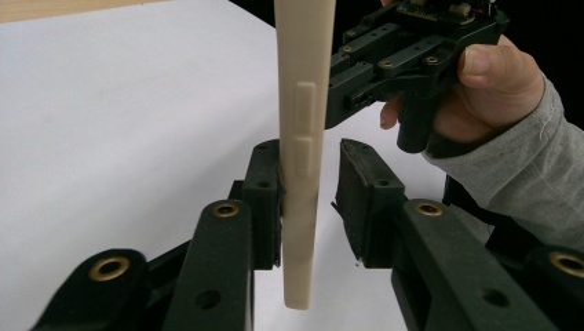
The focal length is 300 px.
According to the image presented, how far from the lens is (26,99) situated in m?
0.26

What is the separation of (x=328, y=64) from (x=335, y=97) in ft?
0.24

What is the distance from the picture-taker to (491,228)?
0.38 metres

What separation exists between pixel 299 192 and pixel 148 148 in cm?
21.8

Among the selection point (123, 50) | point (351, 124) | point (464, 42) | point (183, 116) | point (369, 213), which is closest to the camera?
point (369, 213)

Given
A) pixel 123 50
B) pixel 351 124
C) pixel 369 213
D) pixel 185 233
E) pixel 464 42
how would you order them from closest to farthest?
pixel 369 213 → pixel 464 42 → pixel 185 233 → pixel 123 50 → pixel 351 124

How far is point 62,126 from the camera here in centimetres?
25.0

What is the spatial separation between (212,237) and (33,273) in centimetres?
18.0

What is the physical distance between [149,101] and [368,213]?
293 mm

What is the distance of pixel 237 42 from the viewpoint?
47.2 centimetres

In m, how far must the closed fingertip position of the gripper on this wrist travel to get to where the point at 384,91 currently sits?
0.07

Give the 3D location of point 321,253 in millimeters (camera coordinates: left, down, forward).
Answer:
(-26, 77, 262)

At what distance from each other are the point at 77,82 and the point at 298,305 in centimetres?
30.0

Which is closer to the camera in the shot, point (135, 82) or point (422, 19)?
point (422, 19)

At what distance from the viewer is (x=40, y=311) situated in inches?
6.50

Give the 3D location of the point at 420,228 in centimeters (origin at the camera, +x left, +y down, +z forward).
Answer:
(-2.9, 1.4, 6.7)

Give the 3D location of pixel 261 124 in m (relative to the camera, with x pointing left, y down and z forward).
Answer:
(0.036, -0.048, 0.351)

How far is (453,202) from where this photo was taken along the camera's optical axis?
393 millimetres

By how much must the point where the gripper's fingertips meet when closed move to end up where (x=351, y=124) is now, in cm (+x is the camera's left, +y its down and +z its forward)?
(-7.6, -6.0, 31.6)

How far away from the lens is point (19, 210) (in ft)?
0.64

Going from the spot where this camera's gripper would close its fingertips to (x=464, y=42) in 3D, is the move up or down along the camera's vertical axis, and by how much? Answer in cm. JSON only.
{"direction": "up", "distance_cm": 7.0}

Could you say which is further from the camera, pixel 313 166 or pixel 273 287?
pixel 273 287

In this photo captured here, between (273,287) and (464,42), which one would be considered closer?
(464,42)

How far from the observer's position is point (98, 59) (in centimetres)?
32.2

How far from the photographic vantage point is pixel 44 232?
7.54 inches

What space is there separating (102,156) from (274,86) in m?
0.24

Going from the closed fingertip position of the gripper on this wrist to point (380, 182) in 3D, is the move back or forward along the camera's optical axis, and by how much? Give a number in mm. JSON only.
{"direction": "back", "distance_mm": 30}
